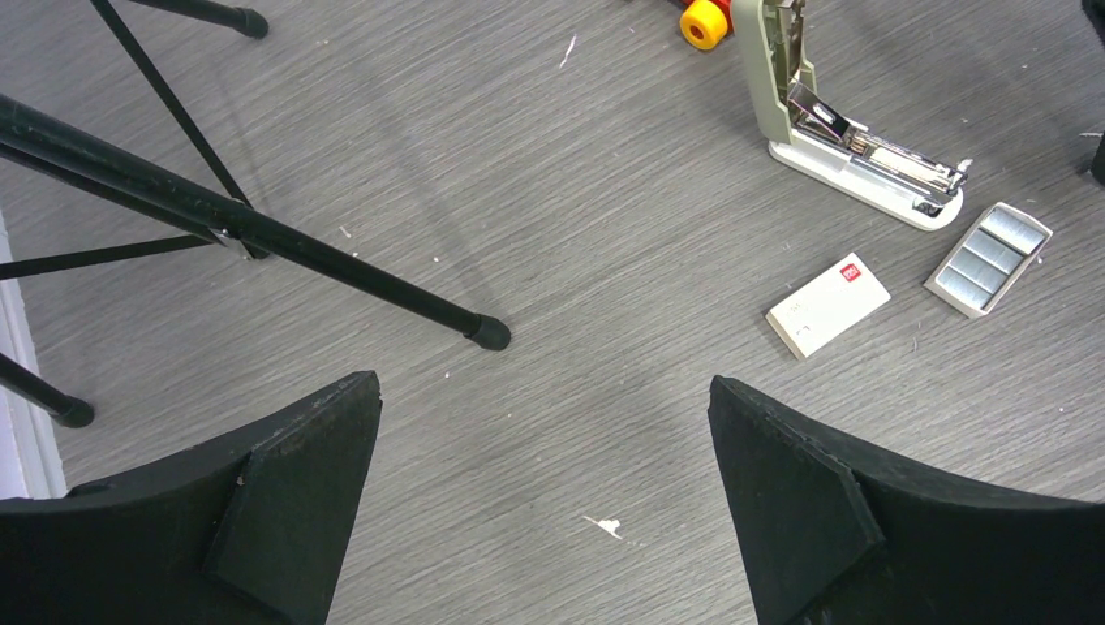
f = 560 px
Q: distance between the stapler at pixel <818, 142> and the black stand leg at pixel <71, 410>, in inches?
Straight line: 18.9 inches.

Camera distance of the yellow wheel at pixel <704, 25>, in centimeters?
It's 32.8 centimeters away.

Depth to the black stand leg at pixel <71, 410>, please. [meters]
Roughly 0.358 meters.

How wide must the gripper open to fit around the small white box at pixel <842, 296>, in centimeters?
That'd be about 3.0 centimeters.

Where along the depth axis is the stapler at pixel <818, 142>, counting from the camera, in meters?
It's roughly 0.298 meters from the lens.

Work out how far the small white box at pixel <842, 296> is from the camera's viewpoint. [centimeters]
Roughly 29.4 centimeters.

